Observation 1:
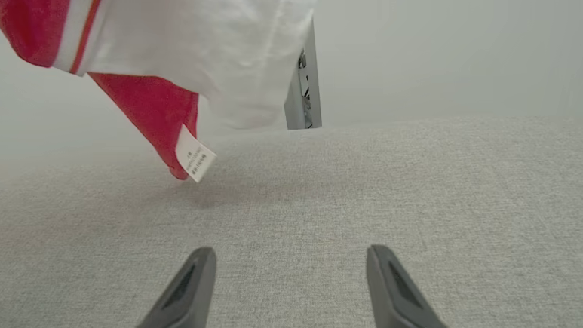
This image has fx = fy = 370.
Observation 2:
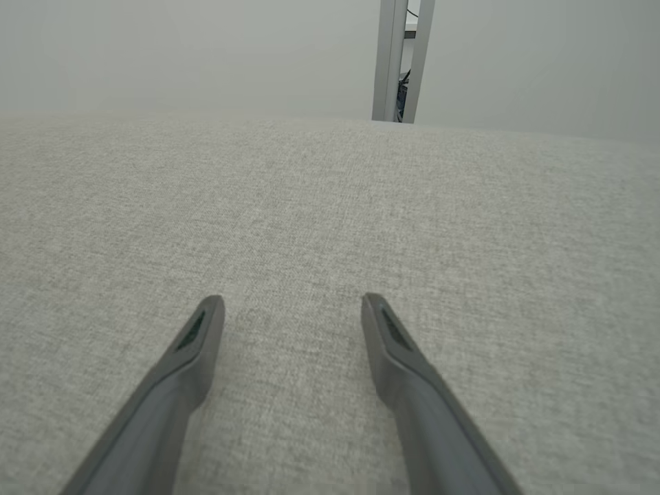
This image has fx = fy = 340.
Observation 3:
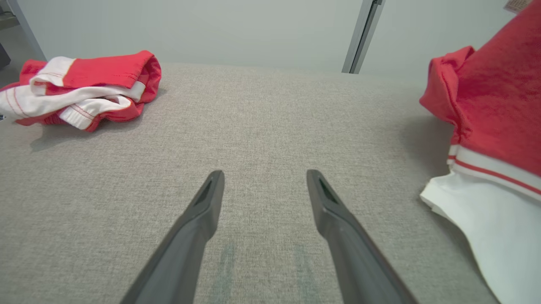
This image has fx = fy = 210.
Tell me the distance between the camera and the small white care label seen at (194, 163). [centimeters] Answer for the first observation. about 22.9 centimeters
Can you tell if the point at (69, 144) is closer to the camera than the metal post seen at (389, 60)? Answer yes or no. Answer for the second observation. yes
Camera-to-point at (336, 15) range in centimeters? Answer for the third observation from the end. about 63.1 centimeters
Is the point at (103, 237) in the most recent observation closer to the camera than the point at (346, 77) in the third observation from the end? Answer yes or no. yes
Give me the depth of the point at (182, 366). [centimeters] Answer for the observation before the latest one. about 7.2 centimeters
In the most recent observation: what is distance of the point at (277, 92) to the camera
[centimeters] about 29.8 centimeters
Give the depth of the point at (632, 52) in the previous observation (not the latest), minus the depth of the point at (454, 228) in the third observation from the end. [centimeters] 23.2 centimeters
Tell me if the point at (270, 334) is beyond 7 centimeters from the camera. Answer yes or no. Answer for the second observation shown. yes
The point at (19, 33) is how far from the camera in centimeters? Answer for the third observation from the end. about 16.0 centimeters
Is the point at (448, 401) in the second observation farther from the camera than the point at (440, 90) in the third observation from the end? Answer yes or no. no
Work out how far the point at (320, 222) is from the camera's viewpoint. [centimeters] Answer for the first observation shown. about 24.5 centimeters
